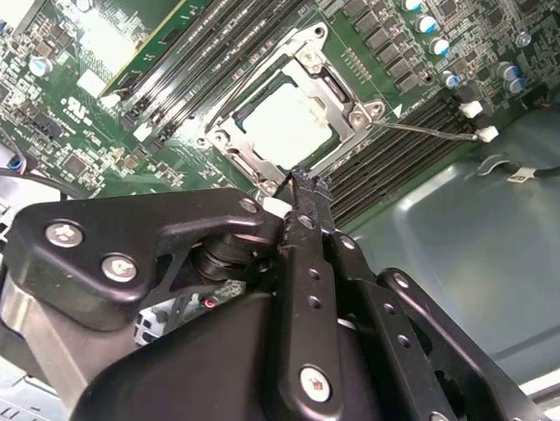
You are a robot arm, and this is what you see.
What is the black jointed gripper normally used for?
Grasping objects
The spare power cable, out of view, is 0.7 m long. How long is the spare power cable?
0.7 m
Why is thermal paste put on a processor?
To help carry heat away
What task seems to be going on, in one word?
Assembly
Of the two, the thin metal rod seen at [427, 131] and point [236, 367], which one is farther back?
thin metal rod seen at [427, 131]
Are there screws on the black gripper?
Yes, several
what depth is point [408, 159] at
(Unit: inches) Leave out the unit.
9.7
